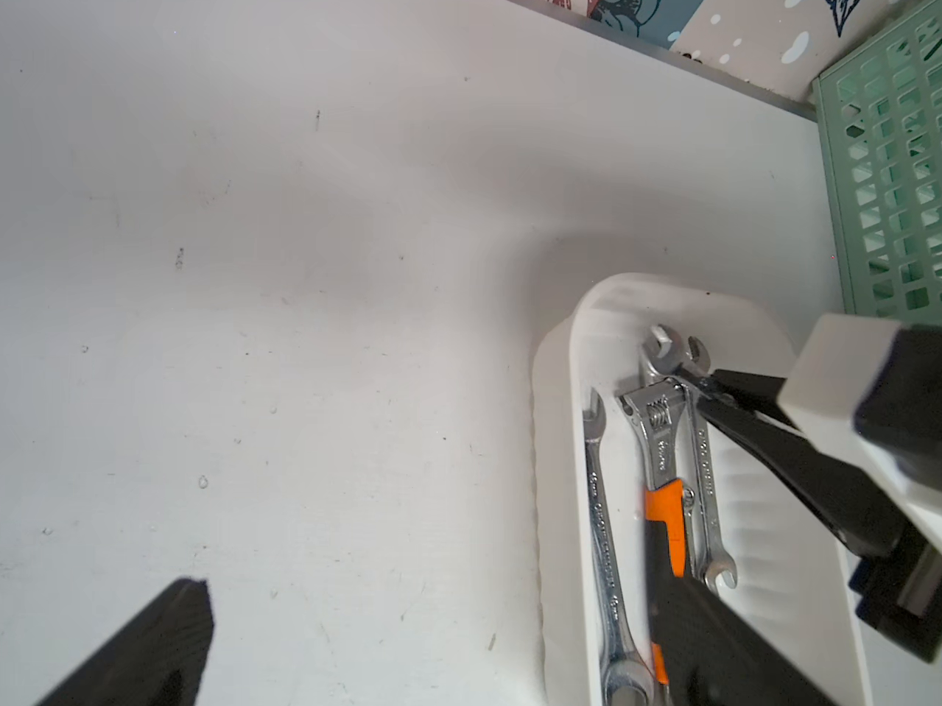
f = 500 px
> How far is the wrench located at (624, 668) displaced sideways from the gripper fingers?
Looks like 0.105 m to the right.
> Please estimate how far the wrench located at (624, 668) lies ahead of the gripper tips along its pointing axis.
0.102 m ahead.
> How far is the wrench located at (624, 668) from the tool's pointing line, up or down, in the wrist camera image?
Moving 0.203 m down aligns it.
